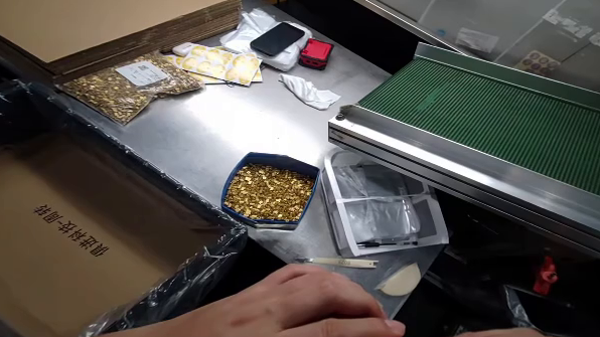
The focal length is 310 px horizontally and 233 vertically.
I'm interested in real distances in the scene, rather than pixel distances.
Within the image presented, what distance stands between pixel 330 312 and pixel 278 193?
1.457 ft

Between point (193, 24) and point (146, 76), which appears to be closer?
point (146, 76)

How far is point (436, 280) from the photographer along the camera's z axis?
114.0 centimetres

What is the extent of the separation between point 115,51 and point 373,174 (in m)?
0.668

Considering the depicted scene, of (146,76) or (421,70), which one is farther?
(146,76)

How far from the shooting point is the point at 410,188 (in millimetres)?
675

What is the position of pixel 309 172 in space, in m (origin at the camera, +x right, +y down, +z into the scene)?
(0.023, 0.009, 0.643)

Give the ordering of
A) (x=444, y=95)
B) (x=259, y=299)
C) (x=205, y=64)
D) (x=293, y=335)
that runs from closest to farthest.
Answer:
(x=293, y=335)
(x=259, y=299)
(x=444, y=95)
(x=205, y=64)

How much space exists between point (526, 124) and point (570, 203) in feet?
0.740

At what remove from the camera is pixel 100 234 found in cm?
68.3

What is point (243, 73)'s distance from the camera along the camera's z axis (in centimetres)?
79.6

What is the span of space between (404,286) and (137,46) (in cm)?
88.3

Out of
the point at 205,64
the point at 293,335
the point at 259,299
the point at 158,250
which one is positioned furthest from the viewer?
the point at 205,64

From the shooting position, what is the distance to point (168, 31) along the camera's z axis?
761 mm

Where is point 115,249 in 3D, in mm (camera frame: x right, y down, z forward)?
(-340, 199, 669)

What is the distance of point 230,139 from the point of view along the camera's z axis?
4.955 feet

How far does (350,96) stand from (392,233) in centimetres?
47.7

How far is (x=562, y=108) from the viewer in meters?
0.542

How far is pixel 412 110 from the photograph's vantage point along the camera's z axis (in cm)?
55.9

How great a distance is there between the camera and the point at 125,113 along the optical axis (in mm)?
702

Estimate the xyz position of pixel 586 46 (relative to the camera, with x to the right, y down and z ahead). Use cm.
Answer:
(55.5, -31.4, 50.5)

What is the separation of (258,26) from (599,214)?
0.913m

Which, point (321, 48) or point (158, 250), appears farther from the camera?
point (321, 48)
